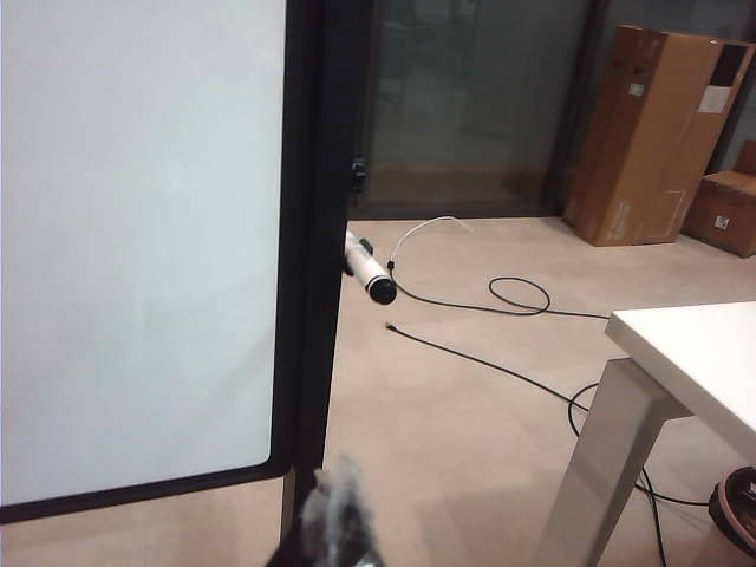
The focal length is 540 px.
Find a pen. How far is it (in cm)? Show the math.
Position in the image: (371, 272)
Opposite edges: (353, 277), (377, 261)
Apparent size = sqrt((377 - 353)**2 + (277 - 261)**2) = 29 px
Real size ~ 1.6 cm
Distance from the camera = focal length * real size / apparent size = 540 * 1.6 / 29 = 29.8 cm
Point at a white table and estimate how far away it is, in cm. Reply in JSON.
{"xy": [697, 349], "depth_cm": 44.9}
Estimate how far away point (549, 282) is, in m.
2.241
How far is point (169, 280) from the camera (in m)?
0.300
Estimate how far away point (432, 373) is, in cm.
158.7
